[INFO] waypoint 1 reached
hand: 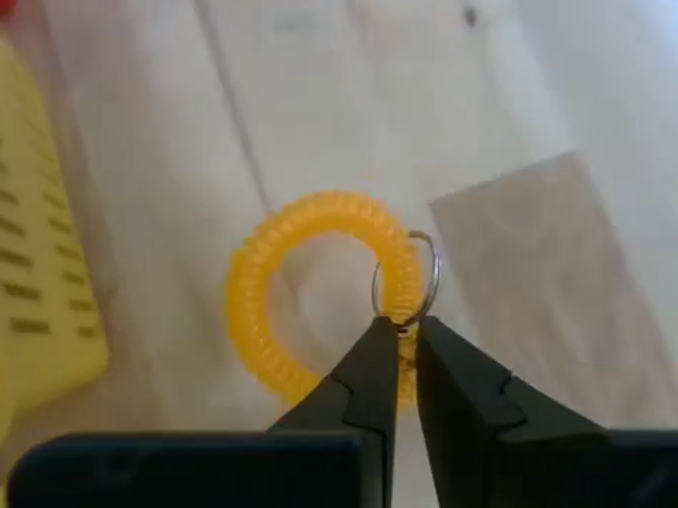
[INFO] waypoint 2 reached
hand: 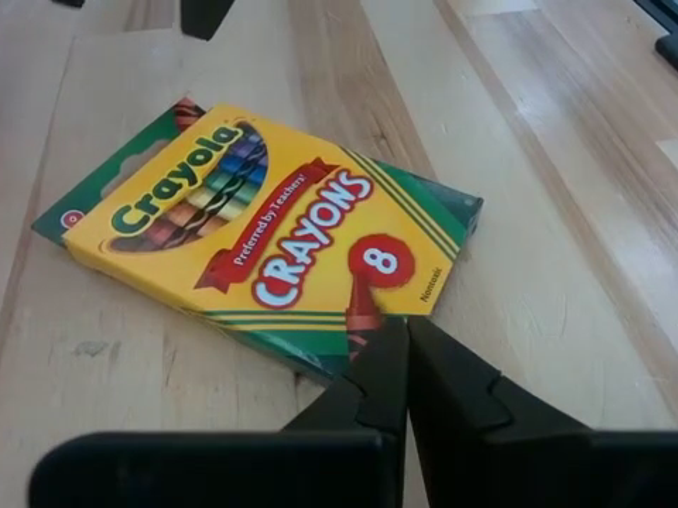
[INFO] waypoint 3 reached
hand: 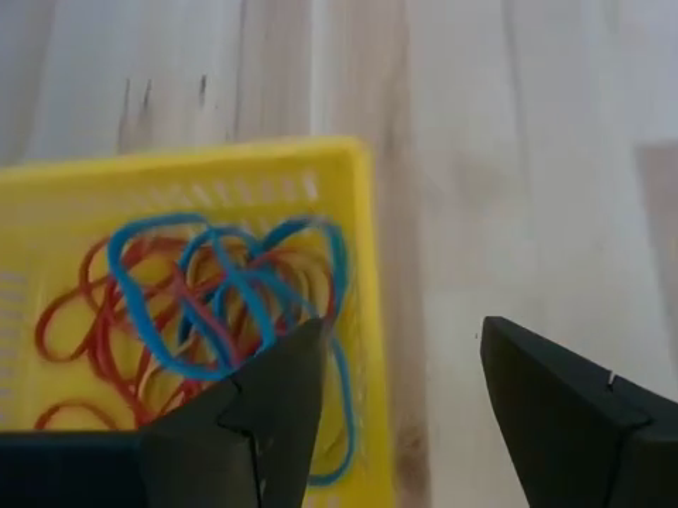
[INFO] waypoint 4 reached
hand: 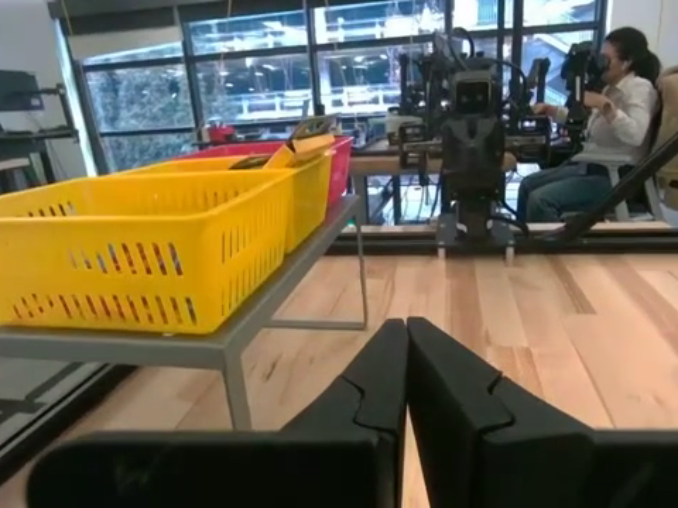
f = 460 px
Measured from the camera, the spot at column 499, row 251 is 73.6 centimeters away.
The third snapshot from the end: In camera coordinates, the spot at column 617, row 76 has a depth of 17.3 centimeters.
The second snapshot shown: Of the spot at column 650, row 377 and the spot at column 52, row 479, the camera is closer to the spot at column 52, row 479.
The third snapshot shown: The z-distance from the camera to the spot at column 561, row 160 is 18.1 centimeters.
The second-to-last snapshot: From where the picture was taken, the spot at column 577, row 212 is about 17.4 centimeters away.
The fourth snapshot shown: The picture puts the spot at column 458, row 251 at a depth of 75.3 centimeters.
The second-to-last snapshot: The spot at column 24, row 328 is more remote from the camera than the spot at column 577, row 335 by 2.5 centimeters.
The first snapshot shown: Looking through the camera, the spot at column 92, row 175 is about 13.8 centimeters away.
